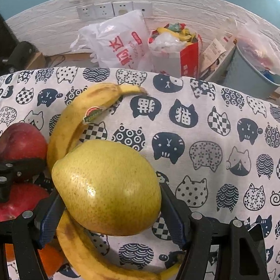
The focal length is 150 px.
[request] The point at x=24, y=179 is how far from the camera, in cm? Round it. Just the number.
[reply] 12
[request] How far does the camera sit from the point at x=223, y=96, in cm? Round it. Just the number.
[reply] 18
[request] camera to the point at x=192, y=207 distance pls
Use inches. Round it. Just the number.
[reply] 6
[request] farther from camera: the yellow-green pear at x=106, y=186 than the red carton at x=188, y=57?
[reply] No.
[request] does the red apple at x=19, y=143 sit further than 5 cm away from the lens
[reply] Yes.
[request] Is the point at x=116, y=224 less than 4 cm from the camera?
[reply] No.
